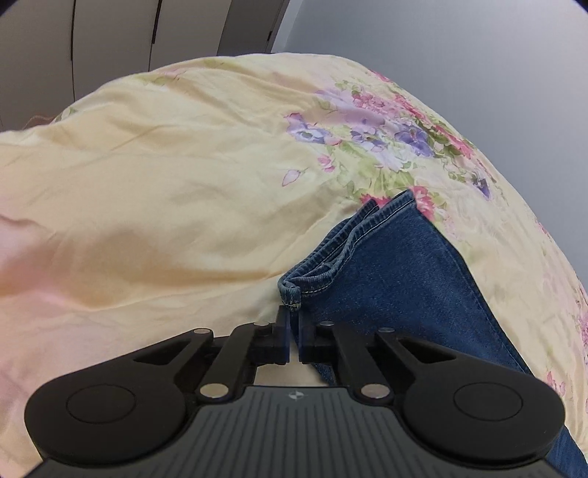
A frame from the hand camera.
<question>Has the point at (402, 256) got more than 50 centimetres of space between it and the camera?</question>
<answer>No.</answer>
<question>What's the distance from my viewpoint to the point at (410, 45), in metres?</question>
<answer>It's 1.412 metres away.</answer>
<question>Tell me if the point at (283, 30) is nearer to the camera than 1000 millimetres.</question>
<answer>No.</answer>
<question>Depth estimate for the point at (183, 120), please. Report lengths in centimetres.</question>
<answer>Looks like 23.9 centimetres.</answer>
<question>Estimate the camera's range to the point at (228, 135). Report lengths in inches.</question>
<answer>About 10.1 inches.</answer>
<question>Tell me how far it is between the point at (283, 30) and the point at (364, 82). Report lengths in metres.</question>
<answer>About 2.248 metres, straight-line.</answer>
